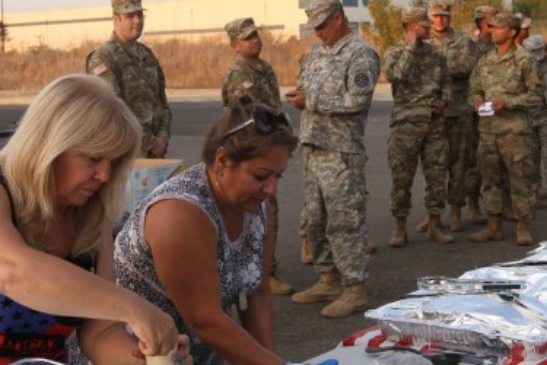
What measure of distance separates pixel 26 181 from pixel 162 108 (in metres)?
5.75

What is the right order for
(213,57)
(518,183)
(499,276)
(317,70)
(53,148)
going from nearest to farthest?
(53,148)
(499,276)
(317,70)
(518,183)
(213,57)

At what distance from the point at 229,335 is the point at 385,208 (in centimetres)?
777

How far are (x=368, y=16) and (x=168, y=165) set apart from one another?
5428 cm

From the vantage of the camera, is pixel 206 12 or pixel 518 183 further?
pixel 206 12

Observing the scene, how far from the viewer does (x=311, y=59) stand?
6.82m

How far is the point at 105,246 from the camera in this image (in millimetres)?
2501

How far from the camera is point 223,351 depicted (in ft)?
8.70

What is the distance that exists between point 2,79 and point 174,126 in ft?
75.8

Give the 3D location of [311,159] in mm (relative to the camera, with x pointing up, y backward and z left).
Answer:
(140, -6594, -235)

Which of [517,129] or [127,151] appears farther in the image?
[517,129]

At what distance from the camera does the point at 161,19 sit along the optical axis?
67445 millimetres

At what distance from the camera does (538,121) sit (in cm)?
972

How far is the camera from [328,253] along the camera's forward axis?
678cm

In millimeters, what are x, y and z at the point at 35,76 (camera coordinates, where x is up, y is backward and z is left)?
(4228, -43425, 9508)

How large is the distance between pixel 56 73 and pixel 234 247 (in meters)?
41.6

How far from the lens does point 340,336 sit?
588 cm

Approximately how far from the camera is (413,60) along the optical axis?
8.48 metres

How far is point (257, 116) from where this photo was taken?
2702 millimetres

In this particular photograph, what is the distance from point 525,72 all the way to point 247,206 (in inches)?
239

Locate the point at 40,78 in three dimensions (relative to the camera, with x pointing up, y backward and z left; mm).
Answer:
(4124, -42937, 9231)

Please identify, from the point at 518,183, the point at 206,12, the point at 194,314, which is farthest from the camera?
the point at 206,12

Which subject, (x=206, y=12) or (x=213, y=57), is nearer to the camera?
(x=213, y=57)
